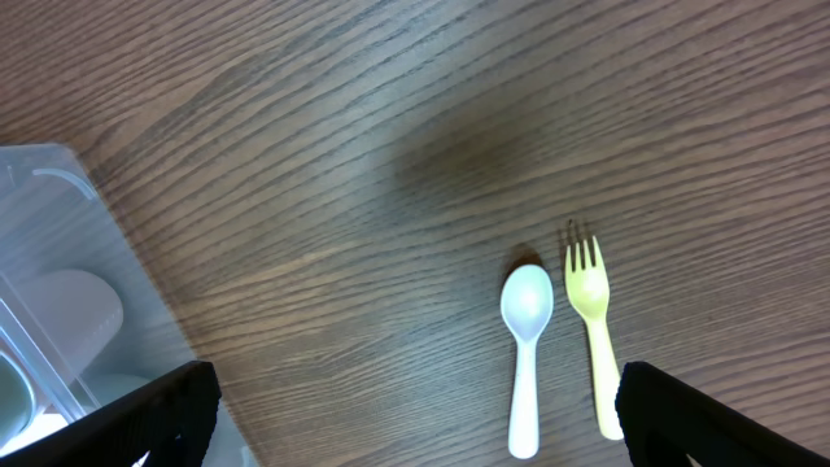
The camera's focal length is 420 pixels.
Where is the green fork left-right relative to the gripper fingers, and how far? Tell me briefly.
It's 0.107 m to the right.
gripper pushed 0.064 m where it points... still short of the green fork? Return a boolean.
true
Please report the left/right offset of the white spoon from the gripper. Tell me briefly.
It's 0.071 m to the right.
